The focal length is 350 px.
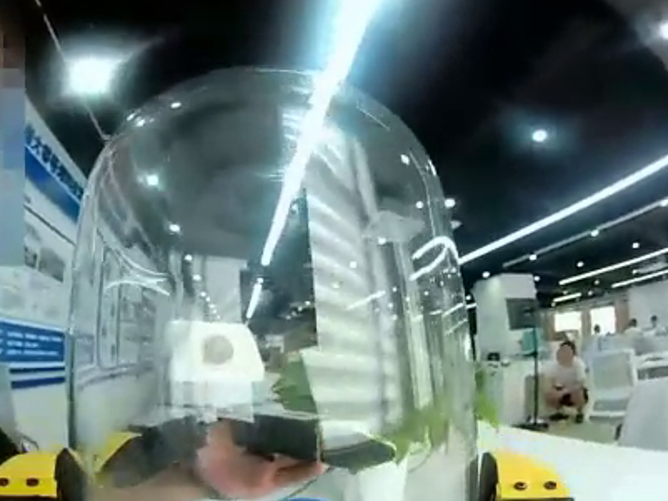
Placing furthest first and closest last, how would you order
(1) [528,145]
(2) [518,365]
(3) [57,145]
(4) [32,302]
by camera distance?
1. (2) [518,365]
2. (1) [528,145]
3. (3) [57,145]
4. (4) [32,302]

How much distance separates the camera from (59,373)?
78.90 inches

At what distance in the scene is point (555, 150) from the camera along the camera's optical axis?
2.747 m

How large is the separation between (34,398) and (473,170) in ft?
13.595

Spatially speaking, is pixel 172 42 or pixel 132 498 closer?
pixel 132 498

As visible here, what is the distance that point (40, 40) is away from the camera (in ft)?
4.393

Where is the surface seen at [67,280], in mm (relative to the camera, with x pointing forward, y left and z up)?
(2307, 2188, -202)

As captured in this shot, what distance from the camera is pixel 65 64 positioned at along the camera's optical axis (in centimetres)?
163.6

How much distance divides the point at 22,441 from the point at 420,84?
3.252m

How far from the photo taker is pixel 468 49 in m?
1.970

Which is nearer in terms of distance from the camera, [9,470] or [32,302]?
[9,470]

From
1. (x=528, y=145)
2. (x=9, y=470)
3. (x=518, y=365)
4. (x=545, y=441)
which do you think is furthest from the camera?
(x=518, y=365)

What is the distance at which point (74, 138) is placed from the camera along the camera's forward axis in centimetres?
225.2

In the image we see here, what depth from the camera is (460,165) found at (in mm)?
3184

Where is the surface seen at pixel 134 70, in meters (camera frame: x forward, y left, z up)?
(1.949, 1.324, 1.316)

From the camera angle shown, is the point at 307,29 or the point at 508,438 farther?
the point at 307,29

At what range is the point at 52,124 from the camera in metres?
1.892

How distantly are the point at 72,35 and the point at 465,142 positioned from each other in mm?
3134

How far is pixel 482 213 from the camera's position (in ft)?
12.863

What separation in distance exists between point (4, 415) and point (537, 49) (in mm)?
3707

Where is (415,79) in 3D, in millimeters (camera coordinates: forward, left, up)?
(2291, -622, 1235)

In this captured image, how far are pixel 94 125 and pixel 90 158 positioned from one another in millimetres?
404

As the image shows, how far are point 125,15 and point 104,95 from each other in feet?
2.619
